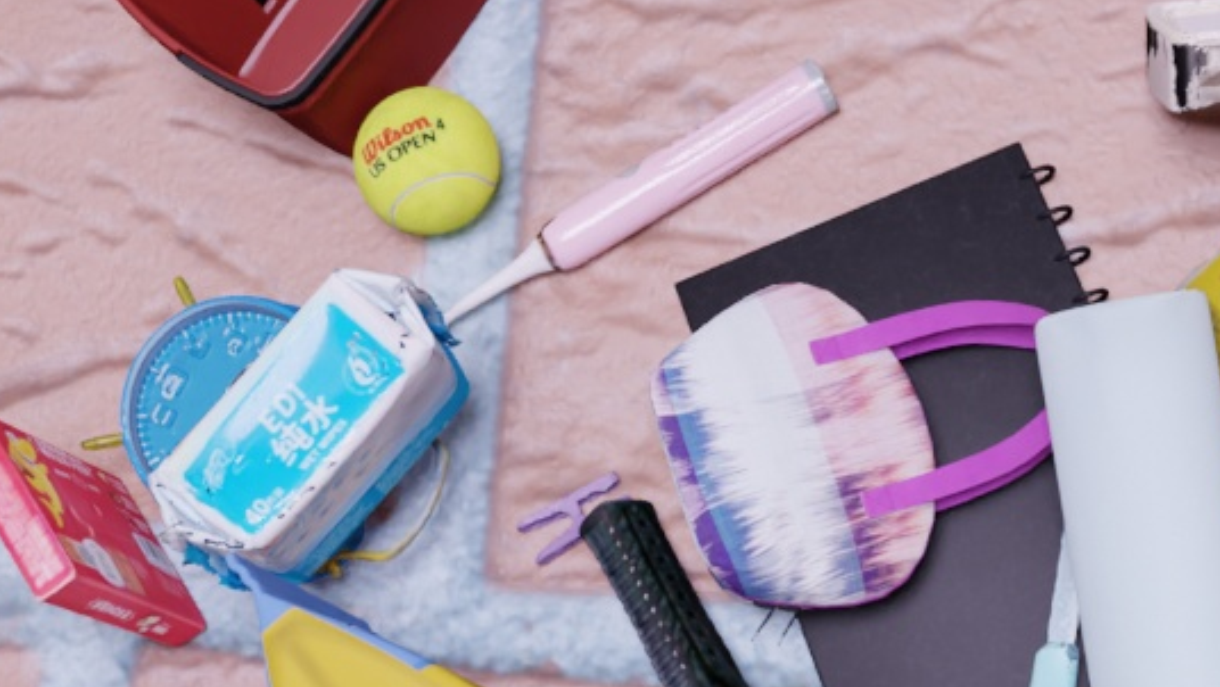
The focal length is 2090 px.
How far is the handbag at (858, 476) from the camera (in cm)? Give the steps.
Endpoints: (660, 441), (1051, 441)
True span ≈ 15.9 cm
Span in pixels = 1051 - 660 = 391 px
Distance from the camera = focal length × true span / span in pixels = 2090 × 15.9 / 391 = 85.0 cm
